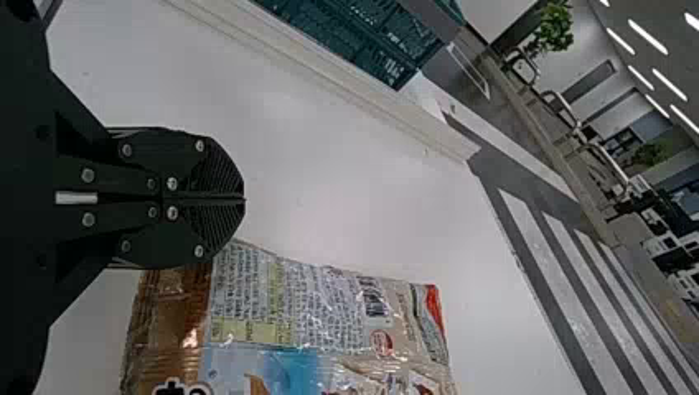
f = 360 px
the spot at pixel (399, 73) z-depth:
55 cm.
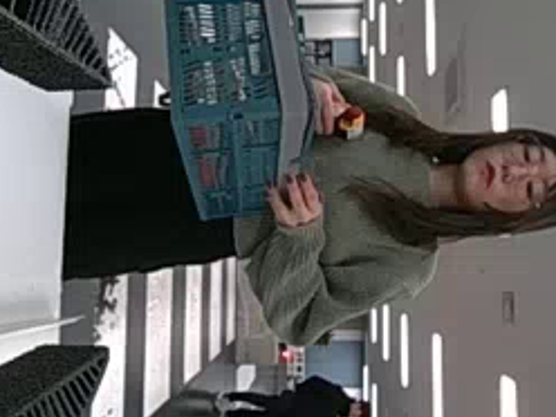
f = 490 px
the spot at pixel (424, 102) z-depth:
714 cm.
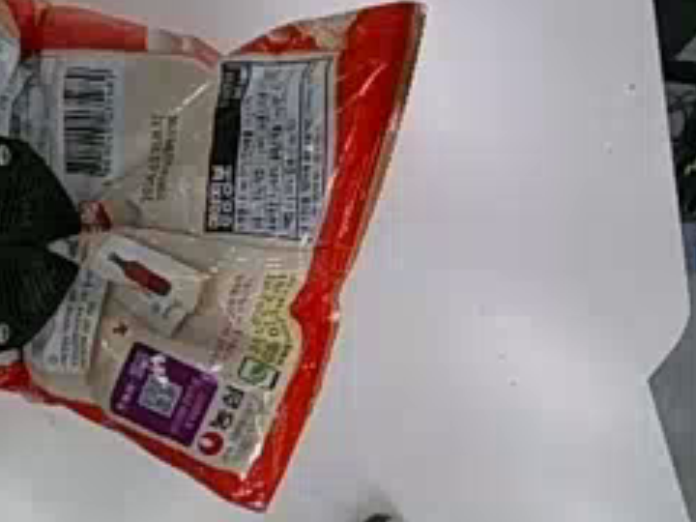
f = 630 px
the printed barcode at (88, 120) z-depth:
21 cm.
